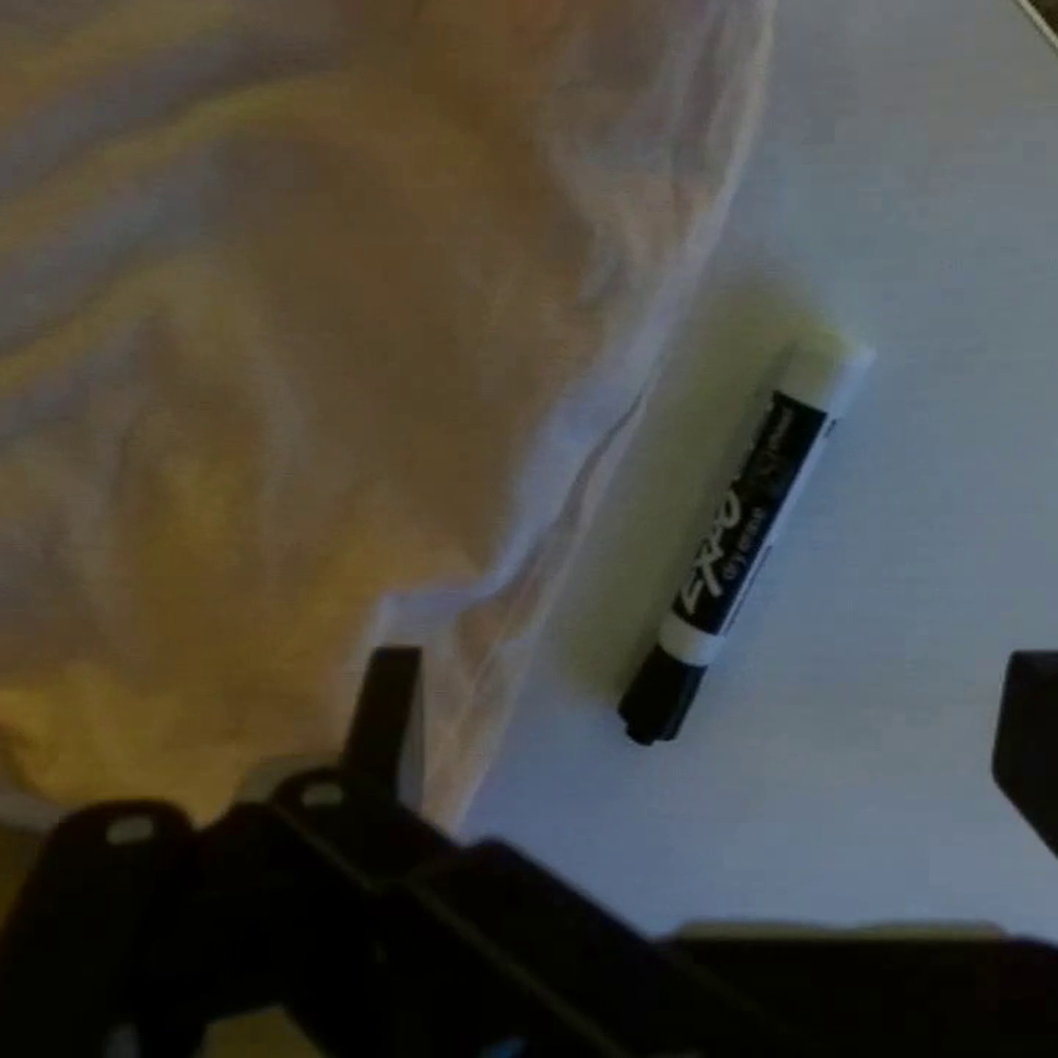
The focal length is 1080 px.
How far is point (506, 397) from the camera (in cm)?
25.4
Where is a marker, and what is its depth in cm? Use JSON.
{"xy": [822, 372], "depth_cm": 26.7}
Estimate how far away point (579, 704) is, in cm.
31.2
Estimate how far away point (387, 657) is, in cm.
15.1
